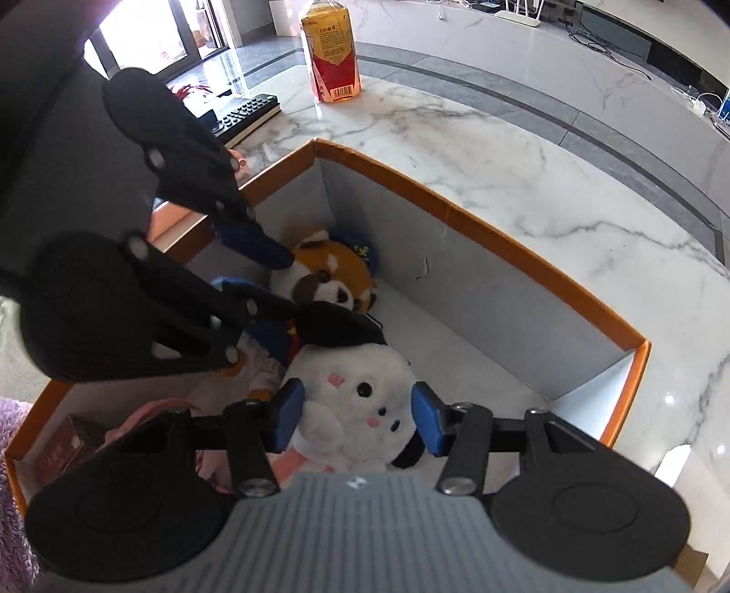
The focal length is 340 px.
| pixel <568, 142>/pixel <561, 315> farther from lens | pixel <568, 142> |
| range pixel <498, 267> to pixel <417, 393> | 7.7 centimetres |
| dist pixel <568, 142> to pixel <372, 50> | 113.1 centimetres |
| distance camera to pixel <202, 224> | 16.3 centimetres |
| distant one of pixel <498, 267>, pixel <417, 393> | pixel <498, 267> |
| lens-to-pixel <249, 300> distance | 14.8 centimetres |
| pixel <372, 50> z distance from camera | 143.8 centimetres |
